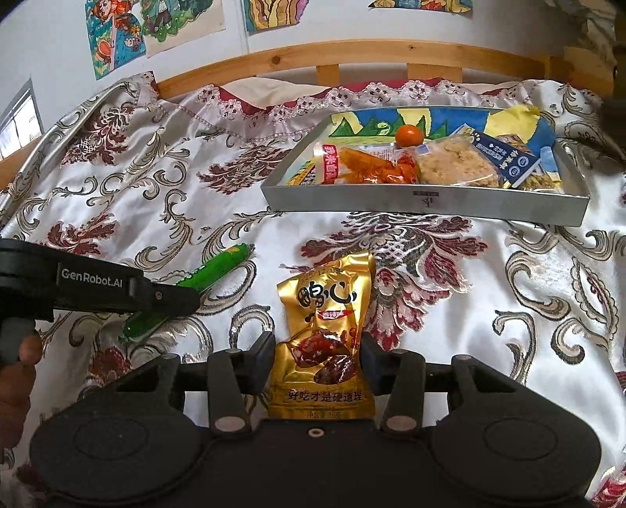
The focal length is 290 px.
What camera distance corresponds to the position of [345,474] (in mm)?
43

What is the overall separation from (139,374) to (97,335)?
0.159 m

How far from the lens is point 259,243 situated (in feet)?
0.935

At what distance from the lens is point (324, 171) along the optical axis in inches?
10.68

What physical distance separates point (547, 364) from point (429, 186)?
0.582ft

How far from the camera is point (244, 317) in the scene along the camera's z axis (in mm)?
190

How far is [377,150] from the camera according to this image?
1.124 feet

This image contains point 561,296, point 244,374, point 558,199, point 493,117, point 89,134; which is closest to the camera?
point 244,374

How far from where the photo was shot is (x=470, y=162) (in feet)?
0.846

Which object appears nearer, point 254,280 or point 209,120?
point 254,280

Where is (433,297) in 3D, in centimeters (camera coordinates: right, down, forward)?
(7.5, 1.8, 17.8)

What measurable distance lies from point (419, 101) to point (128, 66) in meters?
0.806

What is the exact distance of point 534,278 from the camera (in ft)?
0.584

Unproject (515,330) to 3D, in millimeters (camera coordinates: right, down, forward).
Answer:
(123, 37, 148)

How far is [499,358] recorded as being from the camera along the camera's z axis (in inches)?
5.52

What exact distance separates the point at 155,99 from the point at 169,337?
0.616m

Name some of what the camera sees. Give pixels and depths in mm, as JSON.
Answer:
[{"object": "gold snack packet", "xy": [324, 301], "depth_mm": 152}, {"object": "wooden headboard", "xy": [352, 58], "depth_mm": 481}, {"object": "grey tray", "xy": [423, 199], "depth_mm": 252}, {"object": "green stick", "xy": [219, 266], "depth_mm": 218}, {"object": "small orange", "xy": [409, 135], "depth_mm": 303}]

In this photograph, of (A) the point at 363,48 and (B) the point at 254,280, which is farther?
(A) the point at 363,48
